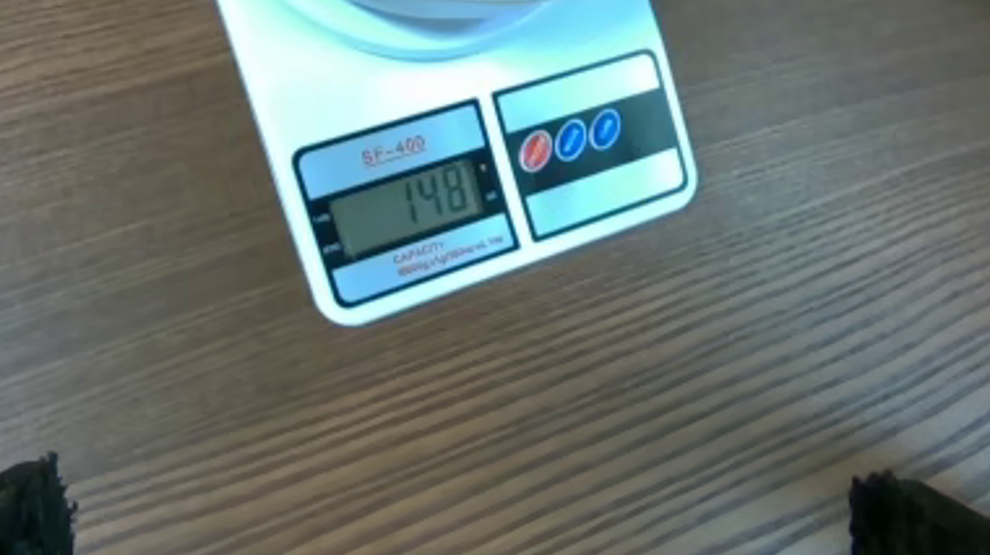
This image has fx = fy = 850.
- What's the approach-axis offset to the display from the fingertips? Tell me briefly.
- 19.3cm.
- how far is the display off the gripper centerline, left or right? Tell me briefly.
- 2.0cm to the left, approximately.
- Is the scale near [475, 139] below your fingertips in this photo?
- No.
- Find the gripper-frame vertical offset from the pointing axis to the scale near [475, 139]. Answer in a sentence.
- Go 3.5cm down.
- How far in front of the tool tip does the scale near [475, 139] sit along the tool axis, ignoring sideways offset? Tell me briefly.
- Around 20.9cm forward.
